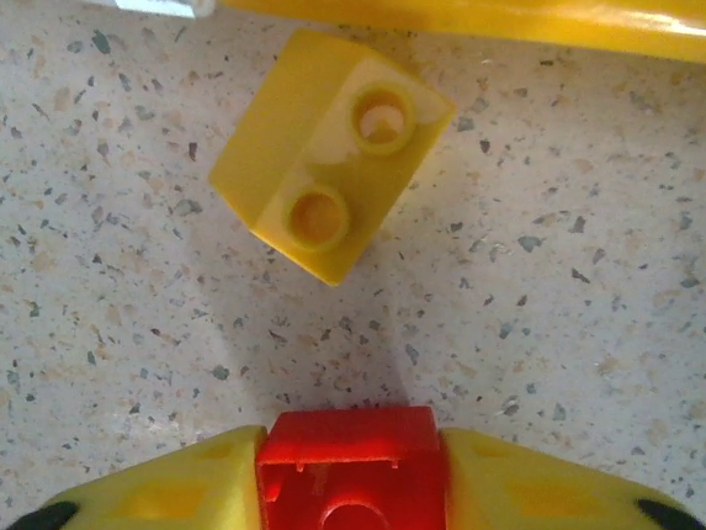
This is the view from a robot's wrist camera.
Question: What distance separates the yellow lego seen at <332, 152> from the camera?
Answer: It's 2.7 in away.

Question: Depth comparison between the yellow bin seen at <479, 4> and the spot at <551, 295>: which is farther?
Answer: The spot at <551, 295> is further.

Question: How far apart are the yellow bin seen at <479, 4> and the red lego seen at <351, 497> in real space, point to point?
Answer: Straight line: 3.0 in.

